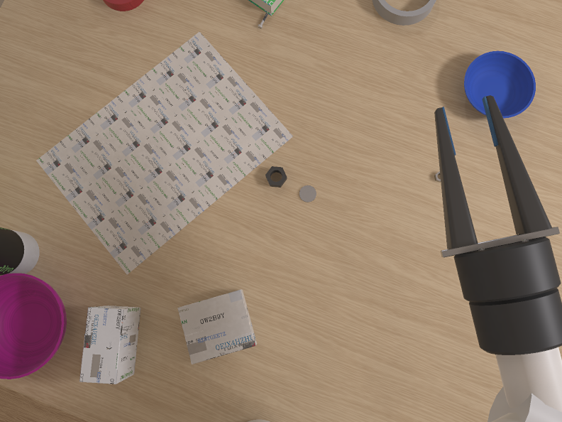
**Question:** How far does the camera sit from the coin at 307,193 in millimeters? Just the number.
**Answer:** 691

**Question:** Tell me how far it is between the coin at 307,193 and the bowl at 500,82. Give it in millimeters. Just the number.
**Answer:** 316

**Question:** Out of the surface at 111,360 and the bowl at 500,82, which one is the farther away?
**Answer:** bowl at 500,82

